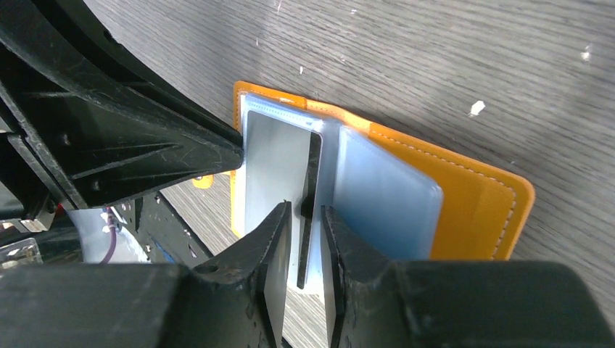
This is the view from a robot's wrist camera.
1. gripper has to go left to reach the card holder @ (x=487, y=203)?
No
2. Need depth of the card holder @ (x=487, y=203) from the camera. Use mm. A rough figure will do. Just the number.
106
